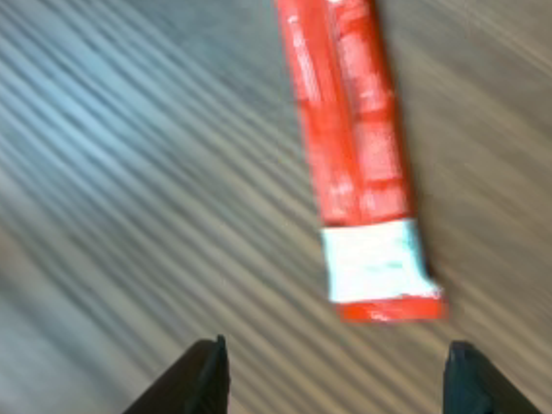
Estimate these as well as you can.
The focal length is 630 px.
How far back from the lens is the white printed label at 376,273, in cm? 19.2 cm
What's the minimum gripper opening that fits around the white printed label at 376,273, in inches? 1.2 in
